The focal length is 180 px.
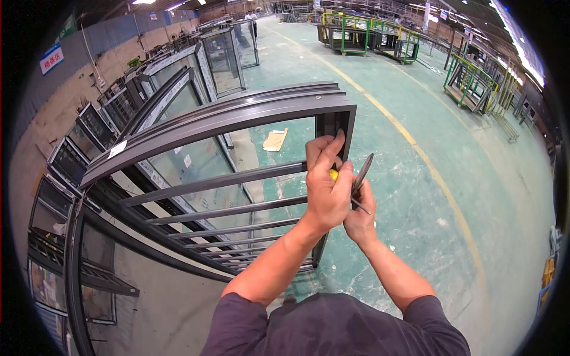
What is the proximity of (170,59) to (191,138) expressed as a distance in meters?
1.380

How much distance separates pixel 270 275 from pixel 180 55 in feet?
5.311

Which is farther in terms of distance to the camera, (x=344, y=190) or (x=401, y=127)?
(x=401, y=127)

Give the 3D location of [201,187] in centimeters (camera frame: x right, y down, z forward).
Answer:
(-18.8, 0.2, 36.6)

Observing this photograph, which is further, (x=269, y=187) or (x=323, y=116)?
(x=269, y=187)

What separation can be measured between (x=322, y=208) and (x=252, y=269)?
0.179m

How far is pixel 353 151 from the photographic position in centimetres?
181.9

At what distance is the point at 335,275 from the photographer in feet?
4.249

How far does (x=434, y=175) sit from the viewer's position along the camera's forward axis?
1.667m

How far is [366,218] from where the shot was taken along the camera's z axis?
0.335m

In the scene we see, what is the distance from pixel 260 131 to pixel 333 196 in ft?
7.007

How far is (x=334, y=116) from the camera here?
0.272 metres

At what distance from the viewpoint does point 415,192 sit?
63.09 inches

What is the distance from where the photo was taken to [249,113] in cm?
23.3

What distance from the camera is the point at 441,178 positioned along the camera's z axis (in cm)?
164.6

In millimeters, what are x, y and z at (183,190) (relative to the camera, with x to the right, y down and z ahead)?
(-234, 8, 361)

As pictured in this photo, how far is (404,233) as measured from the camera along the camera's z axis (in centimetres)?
142.4

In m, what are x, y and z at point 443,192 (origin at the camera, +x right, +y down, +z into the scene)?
(1.817, 0.071, 1.564)

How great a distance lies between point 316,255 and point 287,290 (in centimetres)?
41.6

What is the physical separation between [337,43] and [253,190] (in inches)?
169.62
